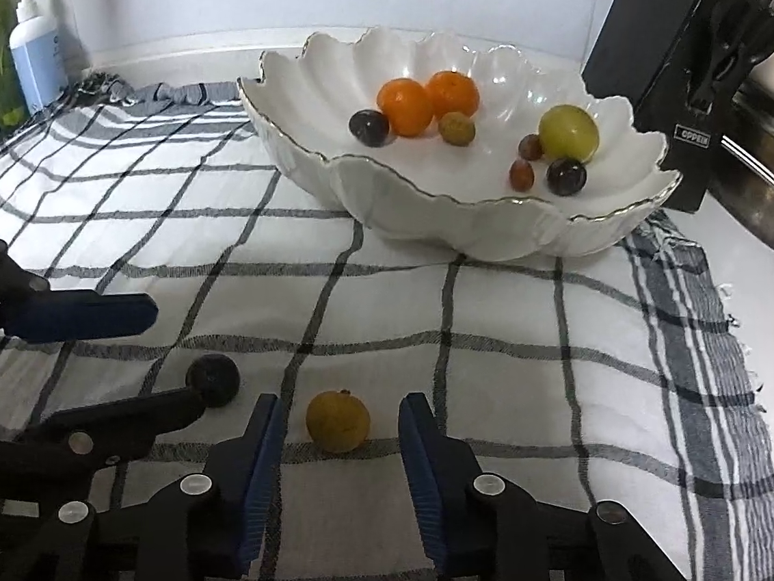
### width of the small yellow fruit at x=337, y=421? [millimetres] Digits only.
23

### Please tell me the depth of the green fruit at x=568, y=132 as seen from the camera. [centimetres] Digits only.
25.1

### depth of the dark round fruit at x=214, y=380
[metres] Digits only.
0.158

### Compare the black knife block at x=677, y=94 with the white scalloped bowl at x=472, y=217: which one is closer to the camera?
white scalloped bowl

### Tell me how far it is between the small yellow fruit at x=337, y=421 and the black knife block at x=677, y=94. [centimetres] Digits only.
32.5

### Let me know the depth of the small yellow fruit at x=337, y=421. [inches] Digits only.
5.6

